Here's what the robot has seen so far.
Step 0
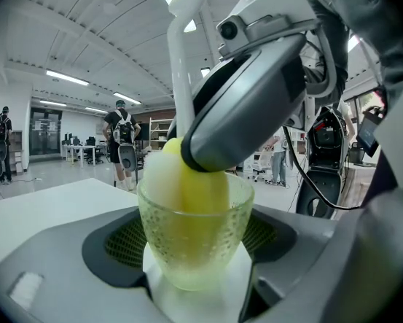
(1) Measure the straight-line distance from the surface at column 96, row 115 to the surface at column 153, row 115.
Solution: 301 centimeters
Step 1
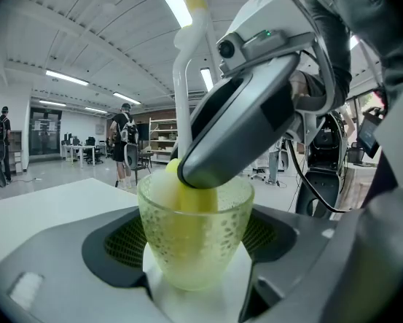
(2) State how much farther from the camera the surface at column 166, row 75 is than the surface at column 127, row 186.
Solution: 65 centimeters
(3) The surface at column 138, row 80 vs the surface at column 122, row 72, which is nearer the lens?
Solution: The surface at column 122, row 72
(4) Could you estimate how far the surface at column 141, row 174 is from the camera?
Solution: 275 centimeters
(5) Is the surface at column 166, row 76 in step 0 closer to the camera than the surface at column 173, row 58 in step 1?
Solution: No
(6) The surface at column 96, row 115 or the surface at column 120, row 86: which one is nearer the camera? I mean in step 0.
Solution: The surface at column 120, row 86
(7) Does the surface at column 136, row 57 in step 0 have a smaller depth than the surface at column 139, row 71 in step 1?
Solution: Yes
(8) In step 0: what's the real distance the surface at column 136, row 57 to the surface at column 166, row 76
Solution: 104 centimeters
